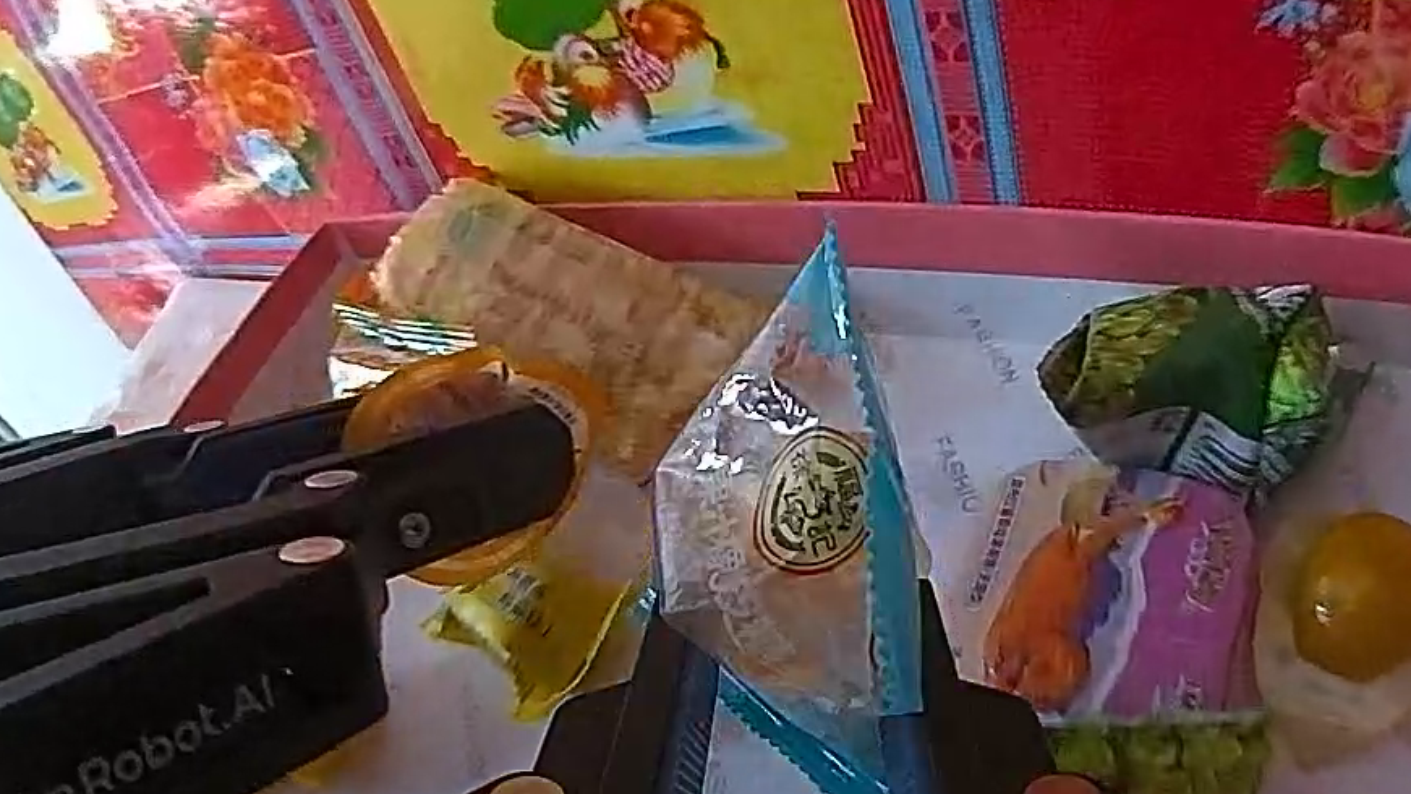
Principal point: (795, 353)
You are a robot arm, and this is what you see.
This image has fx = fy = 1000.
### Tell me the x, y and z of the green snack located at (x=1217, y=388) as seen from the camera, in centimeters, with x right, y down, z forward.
(6.6, 0.6, 15.0)

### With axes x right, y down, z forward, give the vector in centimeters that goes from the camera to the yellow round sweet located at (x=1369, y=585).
(8.9, 3.7, 13.5)

